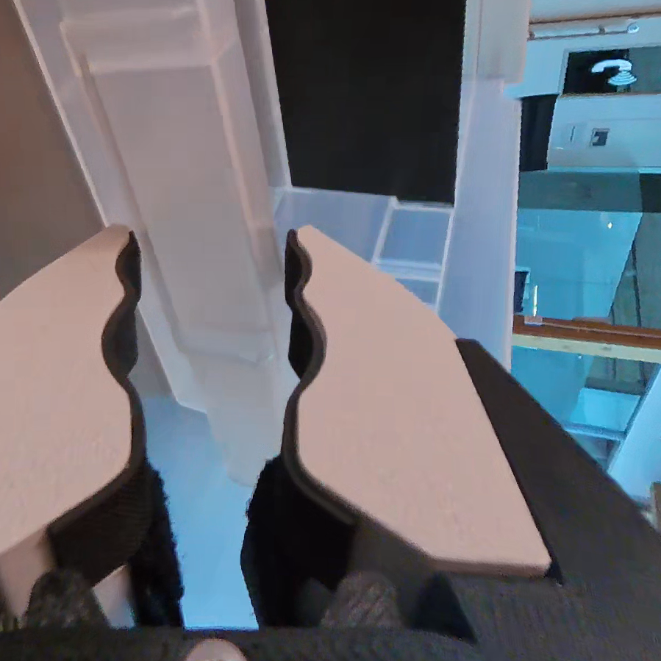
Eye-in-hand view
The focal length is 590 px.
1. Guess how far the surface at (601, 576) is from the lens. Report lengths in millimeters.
72 mm
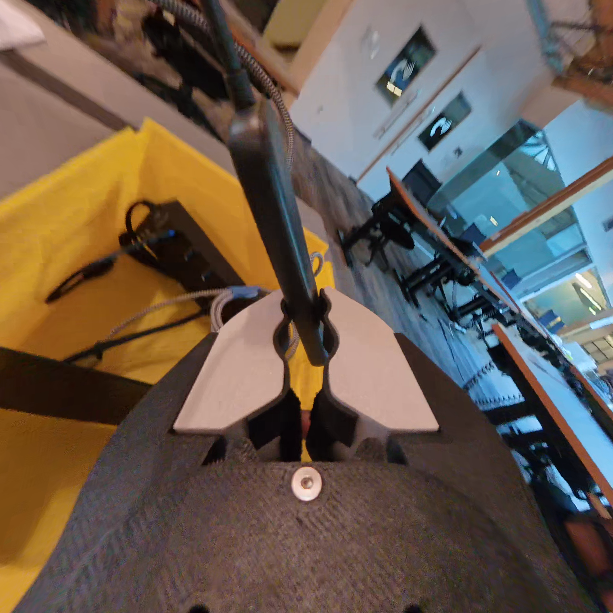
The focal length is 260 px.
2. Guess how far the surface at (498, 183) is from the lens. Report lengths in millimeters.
4496 mm
